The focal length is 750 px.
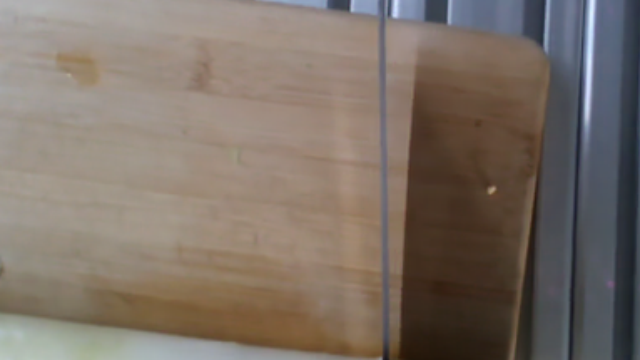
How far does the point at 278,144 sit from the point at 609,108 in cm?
13.0

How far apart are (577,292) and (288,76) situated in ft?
0.457

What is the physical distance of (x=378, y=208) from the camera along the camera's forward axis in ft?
0.922

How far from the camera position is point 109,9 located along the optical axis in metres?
0.298

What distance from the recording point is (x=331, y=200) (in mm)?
282

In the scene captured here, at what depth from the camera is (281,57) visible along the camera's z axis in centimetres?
29.0

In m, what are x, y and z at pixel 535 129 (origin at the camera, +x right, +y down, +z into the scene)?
(0.081, -0.019, 0.277)

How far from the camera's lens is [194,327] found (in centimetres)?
28.6

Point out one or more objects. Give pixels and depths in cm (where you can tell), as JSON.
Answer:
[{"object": "white stalk", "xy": [112, 350]}, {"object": "thin blade", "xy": [385, 208], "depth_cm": 28.0}]

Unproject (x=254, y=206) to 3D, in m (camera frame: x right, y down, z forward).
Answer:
(-0.024, 0.010, 0.285)

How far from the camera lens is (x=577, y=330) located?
285 mm

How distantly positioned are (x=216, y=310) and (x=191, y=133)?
0.066m

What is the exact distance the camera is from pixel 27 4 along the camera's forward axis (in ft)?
0.994

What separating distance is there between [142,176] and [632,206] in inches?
7.39

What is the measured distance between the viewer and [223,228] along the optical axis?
286mm
